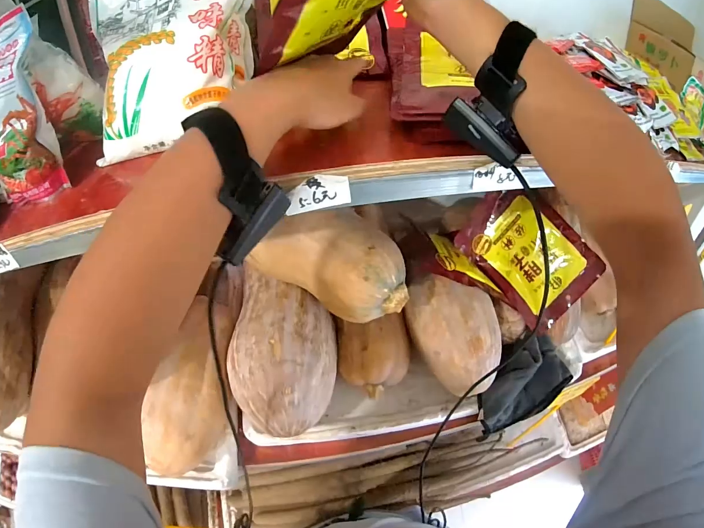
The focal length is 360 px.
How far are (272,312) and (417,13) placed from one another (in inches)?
14.81

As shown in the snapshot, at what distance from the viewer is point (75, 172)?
11.81 inches

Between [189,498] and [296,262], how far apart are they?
71.0cm

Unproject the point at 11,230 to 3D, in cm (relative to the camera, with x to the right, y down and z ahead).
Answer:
(-36.7, -3.9, 25.3)

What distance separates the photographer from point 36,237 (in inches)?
10.01

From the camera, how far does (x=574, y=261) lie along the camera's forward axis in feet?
1.635

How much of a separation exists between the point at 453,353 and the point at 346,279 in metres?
0.183

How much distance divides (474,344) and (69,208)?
507 millimetres

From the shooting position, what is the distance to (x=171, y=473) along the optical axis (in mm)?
372

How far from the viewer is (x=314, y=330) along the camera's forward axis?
0.469m

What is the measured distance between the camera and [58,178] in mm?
274

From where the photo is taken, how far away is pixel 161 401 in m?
0.391

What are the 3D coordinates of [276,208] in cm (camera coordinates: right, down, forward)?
(-5.8, -4.3, 27.1)

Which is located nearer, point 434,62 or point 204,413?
point 434,62

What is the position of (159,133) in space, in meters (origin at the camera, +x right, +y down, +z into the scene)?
(-0.183, -0.128, 0.292)

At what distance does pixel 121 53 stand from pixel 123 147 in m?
0.101

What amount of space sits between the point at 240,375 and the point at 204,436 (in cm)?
10.4

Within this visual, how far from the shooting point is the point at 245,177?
0.209m

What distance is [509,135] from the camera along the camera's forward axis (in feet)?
0.826
